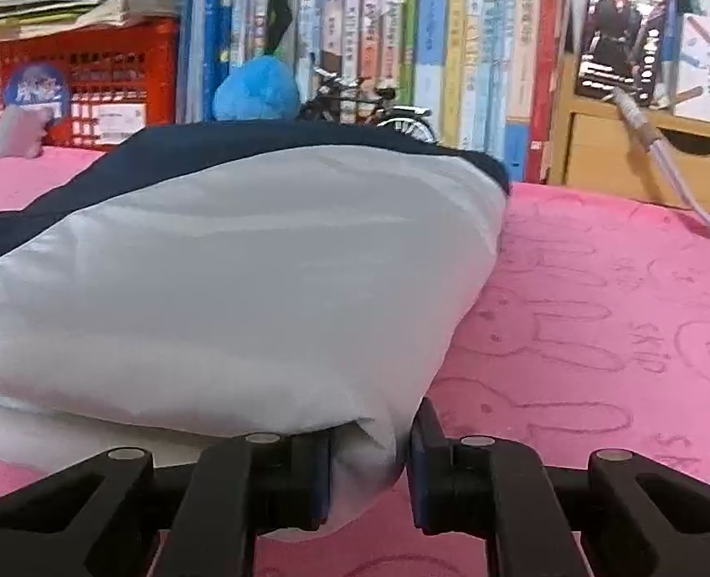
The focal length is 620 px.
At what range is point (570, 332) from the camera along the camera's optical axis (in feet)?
1.018

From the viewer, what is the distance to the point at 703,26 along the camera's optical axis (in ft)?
1.461

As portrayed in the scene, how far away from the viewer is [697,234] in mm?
458

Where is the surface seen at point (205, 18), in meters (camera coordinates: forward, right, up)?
(0.544, -0.143, 0.254)

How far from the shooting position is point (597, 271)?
0.383 metres

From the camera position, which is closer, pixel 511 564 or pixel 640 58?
pixel 511 564

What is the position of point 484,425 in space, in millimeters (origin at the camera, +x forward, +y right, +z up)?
(240, 51, -54)

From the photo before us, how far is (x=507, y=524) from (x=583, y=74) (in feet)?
1.704

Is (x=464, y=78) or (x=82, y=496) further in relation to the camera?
(x=464, y=78)

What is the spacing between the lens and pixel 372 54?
0.561 meters

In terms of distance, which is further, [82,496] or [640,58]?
[640,58]

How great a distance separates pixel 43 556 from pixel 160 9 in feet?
1.847

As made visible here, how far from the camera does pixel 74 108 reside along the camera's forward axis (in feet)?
1.954

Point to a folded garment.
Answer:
[208, 275]

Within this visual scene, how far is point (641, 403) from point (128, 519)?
0.238 metres

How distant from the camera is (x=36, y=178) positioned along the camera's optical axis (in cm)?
51.6

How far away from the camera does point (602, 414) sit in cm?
24.7

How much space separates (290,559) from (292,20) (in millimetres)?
494

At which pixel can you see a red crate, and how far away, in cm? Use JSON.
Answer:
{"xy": [163, 73], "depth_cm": 55.5}
